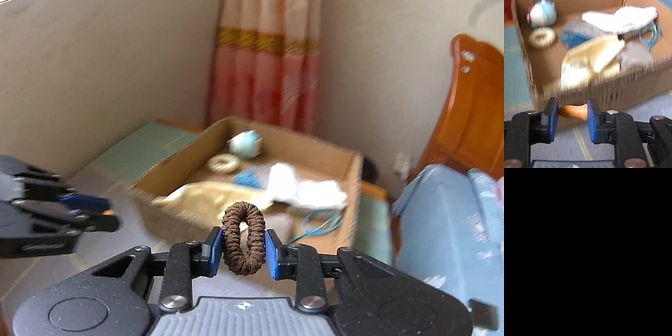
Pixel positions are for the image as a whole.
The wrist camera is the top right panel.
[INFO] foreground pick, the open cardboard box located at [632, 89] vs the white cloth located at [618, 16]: open cardboard box
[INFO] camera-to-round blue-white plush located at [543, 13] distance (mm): 356
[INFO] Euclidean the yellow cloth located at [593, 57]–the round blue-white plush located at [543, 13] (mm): 132
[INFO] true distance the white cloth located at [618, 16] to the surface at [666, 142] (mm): 305
